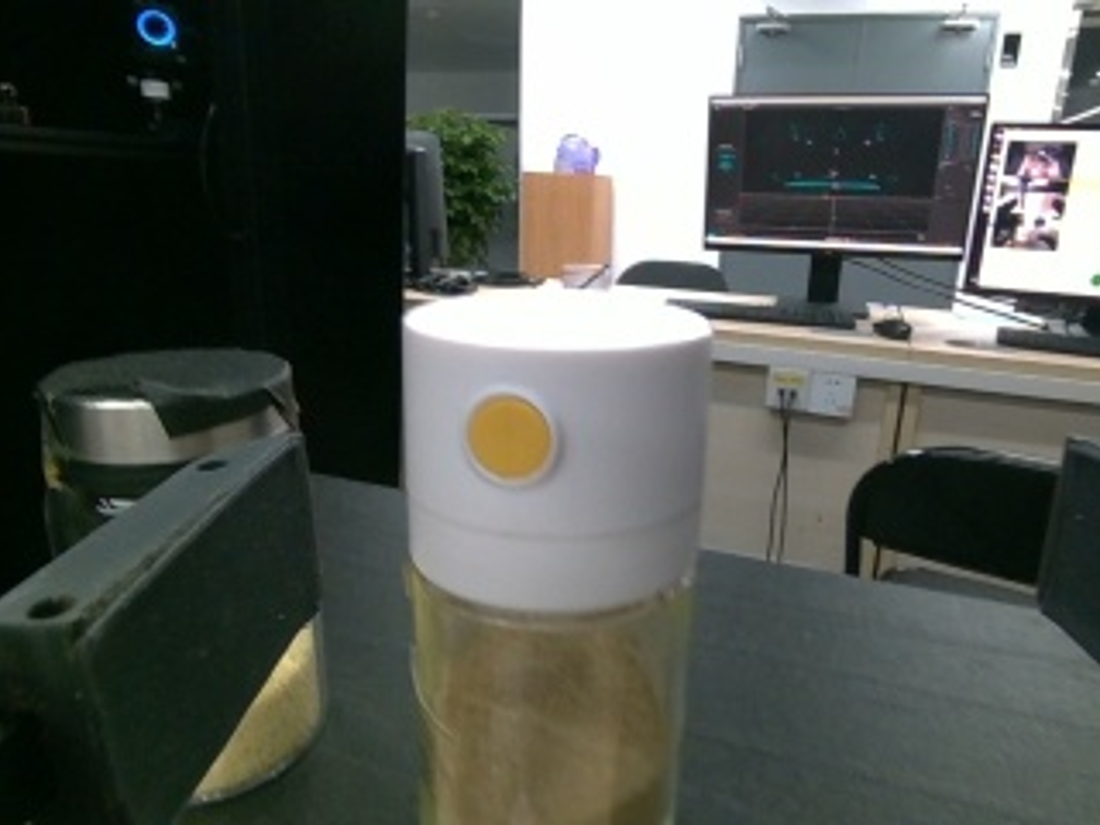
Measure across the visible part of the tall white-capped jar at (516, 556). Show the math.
Real size ≈ 5.3 cm
Endpoints: (410, 556), (696, 556)
Size in the image = 696 - 410 = 286 px
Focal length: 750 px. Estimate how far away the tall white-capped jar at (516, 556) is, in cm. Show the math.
Distance = focal length × real size / size in the image = 750 × 5.3 / 286 = 13.9 cm
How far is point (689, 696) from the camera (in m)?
0.23
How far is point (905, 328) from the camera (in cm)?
149.6
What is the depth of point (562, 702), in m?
0.14
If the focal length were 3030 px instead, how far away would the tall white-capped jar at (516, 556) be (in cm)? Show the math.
Distance = focal length × real size / size in the image = 3030 × 5.3 / 286 = 56.2 cm
